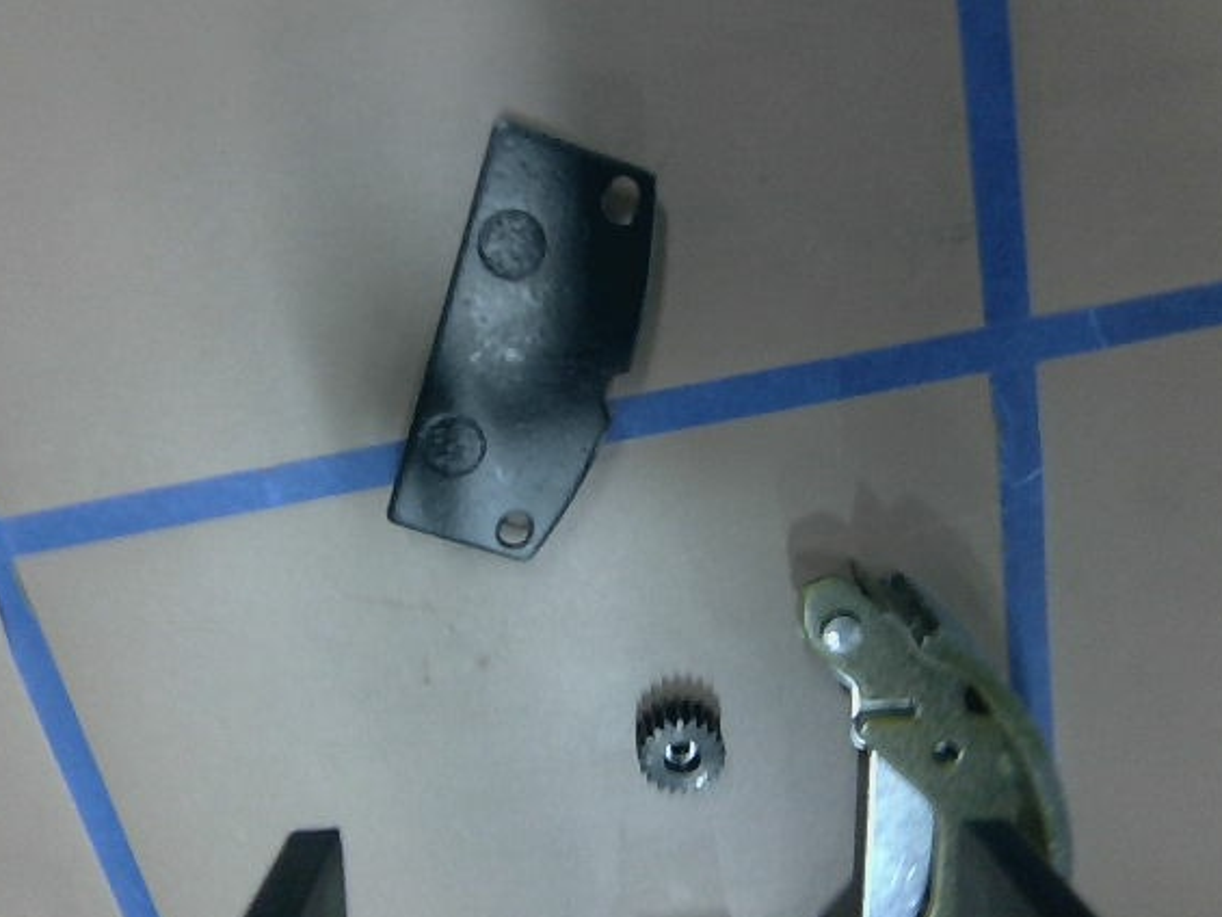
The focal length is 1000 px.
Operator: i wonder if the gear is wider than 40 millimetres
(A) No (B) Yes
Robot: (A)
